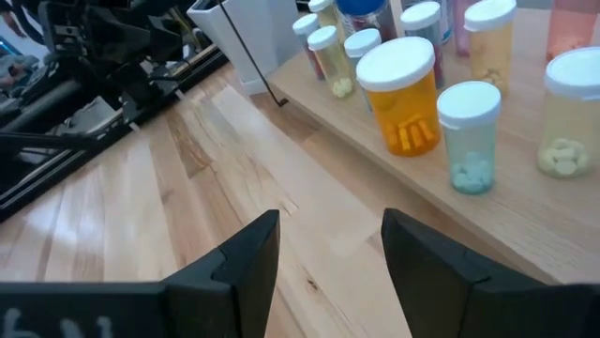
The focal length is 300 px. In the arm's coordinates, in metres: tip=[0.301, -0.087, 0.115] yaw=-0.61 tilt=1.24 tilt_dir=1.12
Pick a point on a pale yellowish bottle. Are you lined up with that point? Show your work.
Pale yellowish bottle: at (494, 37)
Going straight down, the gripper lands at: (408, 337)
Offset right in the picture ≈ 0.106 m
Offset up in the picture ≈ 0.119 m
Picture right, in the arm's axes = (cos(yaw), sin(yaw)) = (cos(-0.61), sin(-0.61)) = (0.820, -0.573)
Picture up, in the arm's axes = (-sin(yaw), cos(yaw)) = (0.573, 0.820)
Move = offset right × picture right + offset up × picture up = 0.106 × (0.820, -0.573) + 0.119 × (0.573, 0.820) = (0.155, 0.037) m
New position = tip + move = (0.301, -0.087) + (0.155, 0.037) = (0.456, -0.050) m
Length of the move = √(0.155² + 0.037²) = 0.159 m
Lined up (within 0.02 m)? 0.159 ≥ 0.02, so no
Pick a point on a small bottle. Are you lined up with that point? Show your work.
Small bottle: at (470, 115)
Going straight down, the gripper lands at: (408, 337)
Offset right in the picture ≈ 0.064 m
Offset up in the picture ≈ 0.047 m
Picture right, in the arm's axes = (cos(yaw), sin(yaw)) = (cos(-0.61), sin(-0.61)) = (0.820, -0.573)
Picture up, in the arm's axes = (-sin(yaw), cos(yaw)) = (0.573, 0.820)
Move = offset right × picture right + offset up × picture up = 0.064 × (0.820, -0.573) + 0.047 × (0.573, 0.820) = (0.079, 0.002) m
New position = tip + move = (0.301, -0.087) + (0.079, 0.002) = (0.380, -0.085) m
Length of the move = √(0.079² + 0.002²) = 0.079 m
Lined up (within 0.02 m)? 0.079 ≥ 0.02, so no
